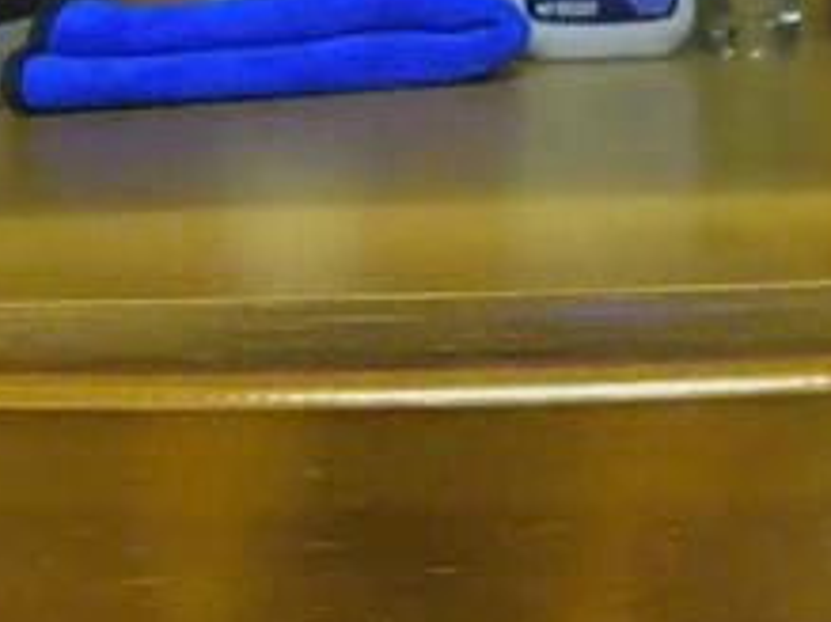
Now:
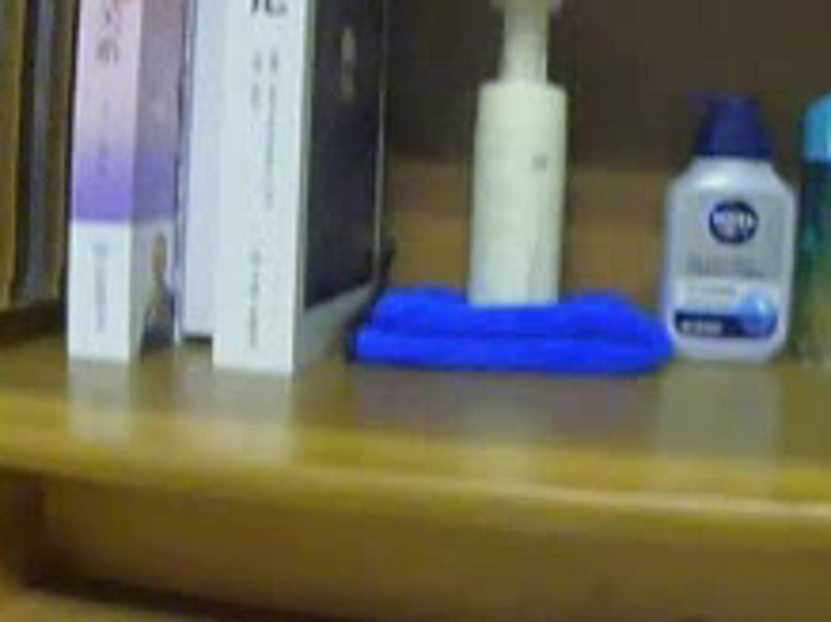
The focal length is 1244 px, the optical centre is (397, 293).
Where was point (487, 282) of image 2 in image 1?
out of view
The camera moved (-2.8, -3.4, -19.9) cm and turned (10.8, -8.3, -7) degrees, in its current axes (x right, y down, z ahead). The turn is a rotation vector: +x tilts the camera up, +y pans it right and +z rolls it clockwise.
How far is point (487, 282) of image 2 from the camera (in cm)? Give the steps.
In image 1: out of view, so can't triangulate
Estimated depth: about 58.3 cm
